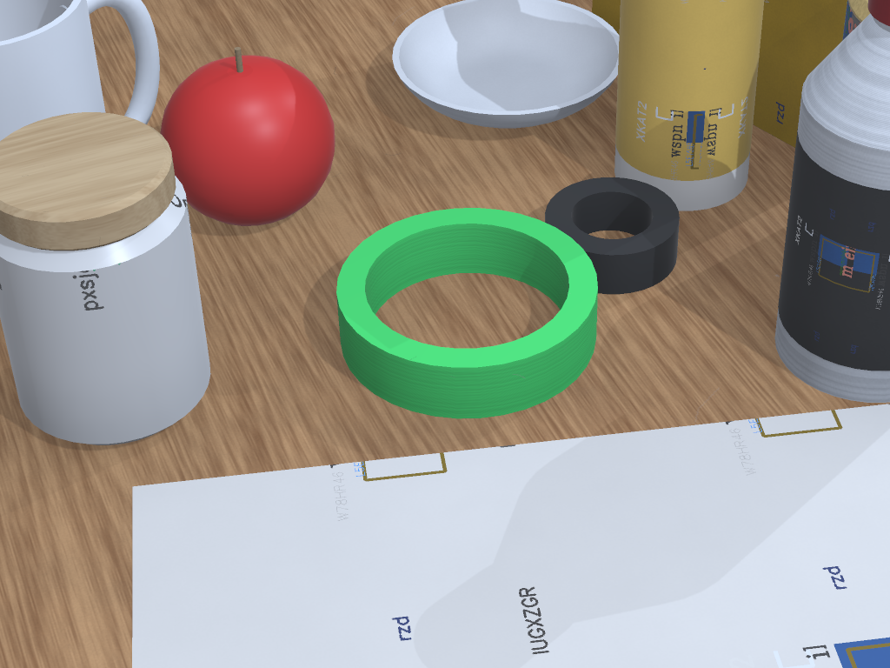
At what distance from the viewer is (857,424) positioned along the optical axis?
2.149ft

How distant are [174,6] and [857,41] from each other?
1.332 feet

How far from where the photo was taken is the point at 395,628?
23.10 inches

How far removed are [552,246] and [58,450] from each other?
19.9 cm

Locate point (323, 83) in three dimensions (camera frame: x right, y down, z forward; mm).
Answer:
(-55, -114, 844)

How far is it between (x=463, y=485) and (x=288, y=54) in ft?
0.998

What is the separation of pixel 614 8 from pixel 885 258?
26.5cm

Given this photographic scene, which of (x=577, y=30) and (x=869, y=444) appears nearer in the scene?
(x=869, y=444)

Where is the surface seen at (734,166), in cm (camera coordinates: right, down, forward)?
(11.8, -6.8, 75.4)

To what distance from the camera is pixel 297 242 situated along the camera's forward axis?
75.0 centimetres

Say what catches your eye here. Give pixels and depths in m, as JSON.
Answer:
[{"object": "bowl", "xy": [508, 61], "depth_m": 0.847}, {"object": "jar", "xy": [98, 279], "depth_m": 0.605}]

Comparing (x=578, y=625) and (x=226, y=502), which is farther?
(x=226, y=502)

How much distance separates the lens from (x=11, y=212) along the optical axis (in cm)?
59.6

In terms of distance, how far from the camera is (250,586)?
1.977ft

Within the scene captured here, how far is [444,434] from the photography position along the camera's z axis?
2.157 feet

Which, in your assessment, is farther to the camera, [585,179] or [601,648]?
[585,179]

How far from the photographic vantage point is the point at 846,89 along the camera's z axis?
0.605 m

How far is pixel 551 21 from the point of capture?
853 mm
